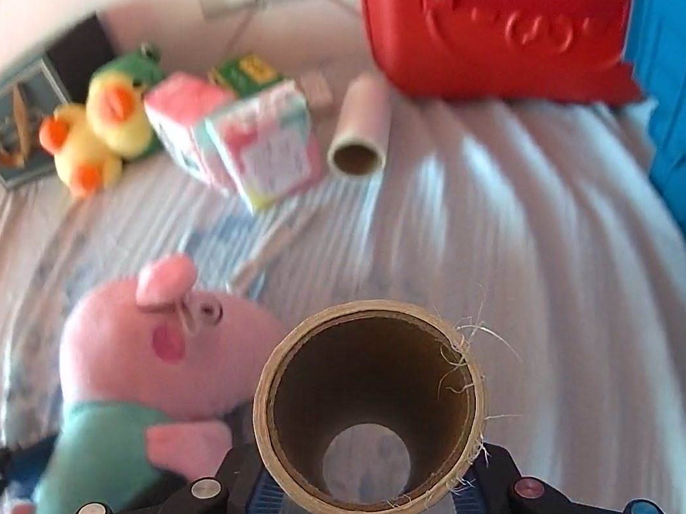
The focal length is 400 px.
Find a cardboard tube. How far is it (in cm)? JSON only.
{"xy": [384, 363], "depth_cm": 10.4}
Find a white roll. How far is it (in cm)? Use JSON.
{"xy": [363, 129], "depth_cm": 29.0}
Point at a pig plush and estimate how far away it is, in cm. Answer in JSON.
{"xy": [157, 357], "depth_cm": 16.3}
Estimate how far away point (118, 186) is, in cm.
36.7
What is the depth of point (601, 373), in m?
0.208
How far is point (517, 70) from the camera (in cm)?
30.2
